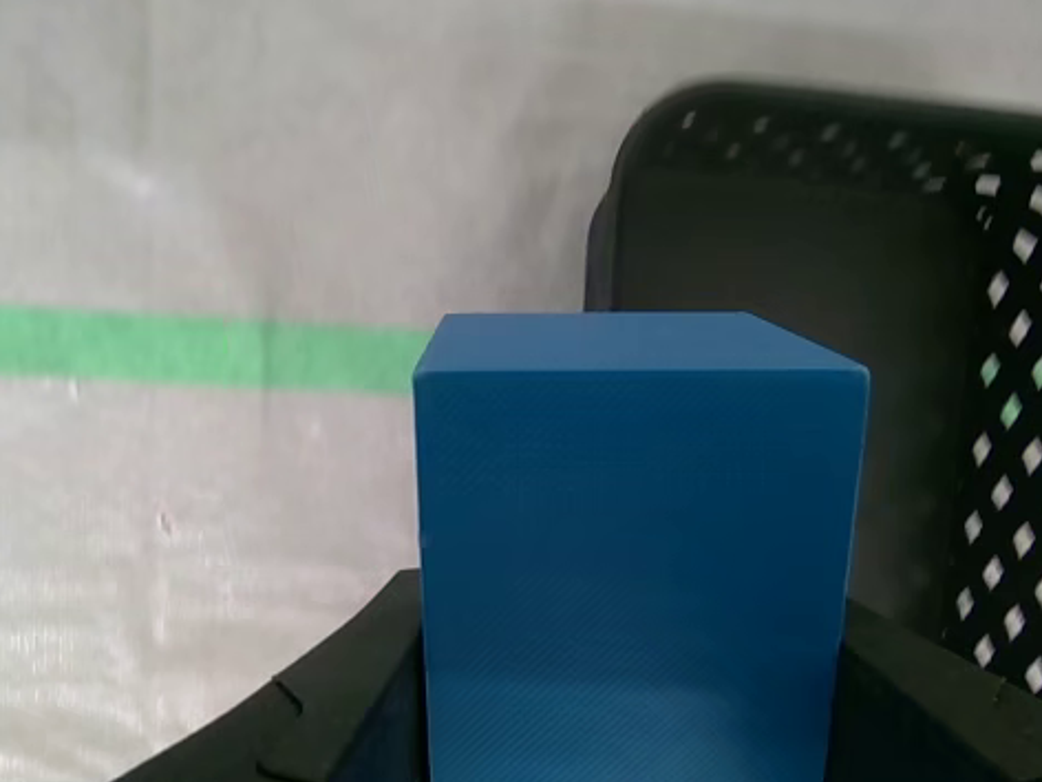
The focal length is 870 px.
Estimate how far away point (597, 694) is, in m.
0.084
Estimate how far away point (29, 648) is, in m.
0.242
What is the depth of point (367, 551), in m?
0.255
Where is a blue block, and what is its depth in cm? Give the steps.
Position in the image: (641, 480)
Endpoints: (427, 651), (835, 651)
Span in pixels = 835 − 427 = 408 px
Actual span ≈ 3.9 cm
Depth = focal length × actual span ÷ span in pixels = 870 × 3.9 ÷ 408 = 8.3 cm
